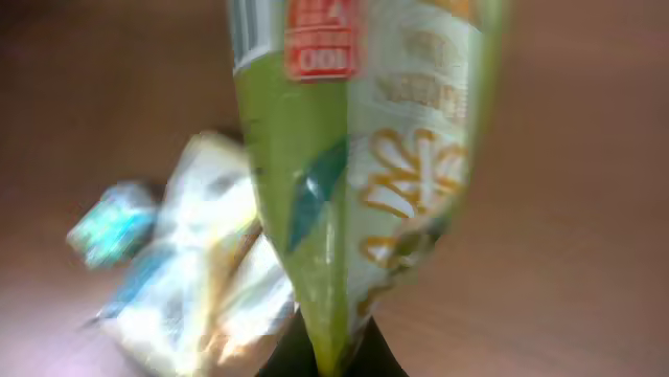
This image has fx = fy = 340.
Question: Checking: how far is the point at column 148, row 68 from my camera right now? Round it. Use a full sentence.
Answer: The distance from the camera to the point at column 148, row 68 comes out to 42 cm.

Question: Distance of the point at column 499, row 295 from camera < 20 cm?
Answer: no

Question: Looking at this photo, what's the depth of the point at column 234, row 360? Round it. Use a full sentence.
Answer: From where the picture was taken, the point at column 234, row 360 is about 32 cm away.

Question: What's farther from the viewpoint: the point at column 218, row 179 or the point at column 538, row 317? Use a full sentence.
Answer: Of the point at column 218, row 179 and the point at column 538, row 317, the camera is farther from the point at column 218, row 179.

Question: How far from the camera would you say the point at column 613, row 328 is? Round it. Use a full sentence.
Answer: In this image, the depth of the point at column 613, row 328 is roughly 27 cm.

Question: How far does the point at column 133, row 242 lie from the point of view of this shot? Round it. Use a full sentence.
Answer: Seen from the camera, the point at column 133, row 242 lies at a depth of 36 cm.

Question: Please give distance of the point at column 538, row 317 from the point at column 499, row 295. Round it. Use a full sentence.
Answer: The direct distance between the point at column 538, row 317 and the point at column 499, row 295 works out to 3 cm.

